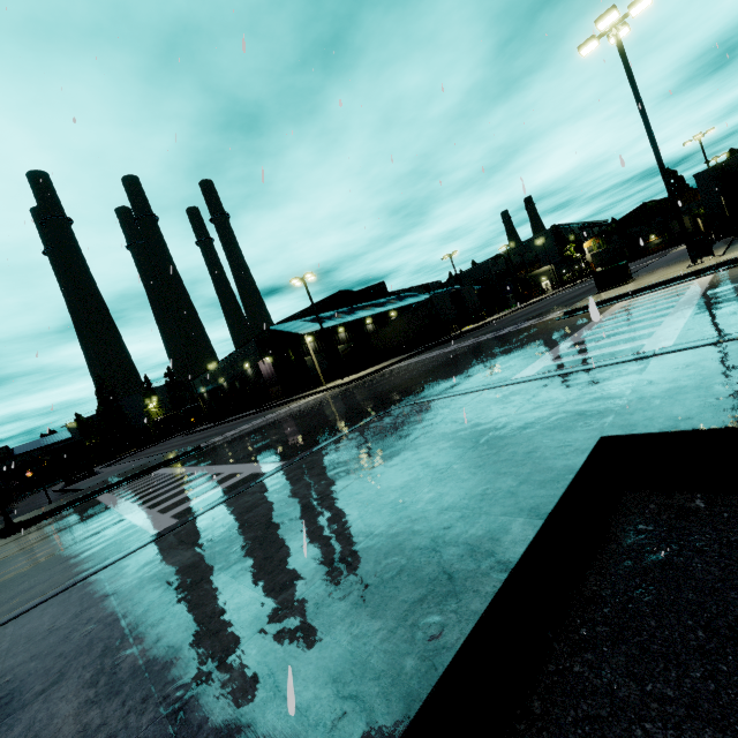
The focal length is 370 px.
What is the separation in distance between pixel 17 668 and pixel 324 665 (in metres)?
3.04

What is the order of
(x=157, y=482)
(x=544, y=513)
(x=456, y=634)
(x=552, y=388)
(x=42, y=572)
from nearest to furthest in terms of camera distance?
(x=456, y=634)
(x=544, y=513)
(x=552, y=388)
(x=42, y=572)
(x=157, y=482)

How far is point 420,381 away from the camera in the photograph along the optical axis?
13.8 meters

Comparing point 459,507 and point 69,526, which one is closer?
point 459,507

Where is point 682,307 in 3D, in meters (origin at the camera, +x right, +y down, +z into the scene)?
(7.44, -1.47, 8.77)

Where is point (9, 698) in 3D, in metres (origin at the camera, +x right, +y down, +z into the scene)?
(-2.54, 2.33, 2.61)

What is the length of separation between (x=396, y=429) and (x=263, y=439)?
30.7 ft

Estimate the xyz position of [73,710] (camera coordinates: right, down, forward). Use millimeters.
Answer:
(-1771, 2047, 2209)

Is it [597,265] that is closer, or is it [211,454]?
[211,454]

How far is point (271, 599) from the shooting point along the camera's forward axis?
8.50 ft

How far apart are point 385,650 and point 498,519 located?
113cm

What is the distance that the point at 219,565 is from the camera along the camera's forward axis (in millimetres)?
3488

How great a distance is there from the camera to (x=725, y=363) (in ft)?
12.0

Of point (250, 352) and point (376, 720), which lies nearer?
point (376, 720)

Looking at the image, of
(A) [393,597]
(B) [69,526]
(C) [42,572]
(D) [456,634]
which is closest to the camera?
(D) [456,634]

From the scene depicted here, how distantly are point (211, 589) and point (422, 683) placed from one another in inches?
87.7

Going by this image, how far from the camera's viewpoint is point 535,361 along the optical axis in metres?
9.02

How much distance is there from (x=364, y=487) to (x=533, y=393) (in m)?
2.80

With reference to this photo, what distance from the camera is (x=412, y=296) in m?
51.5

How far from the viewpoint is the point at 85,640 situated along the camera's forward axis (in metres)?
3.03

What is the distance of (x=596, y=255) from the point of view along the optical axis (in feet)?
228

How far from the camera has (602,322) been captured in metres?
11.1

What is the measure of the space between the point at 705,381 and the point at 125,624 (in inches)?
218
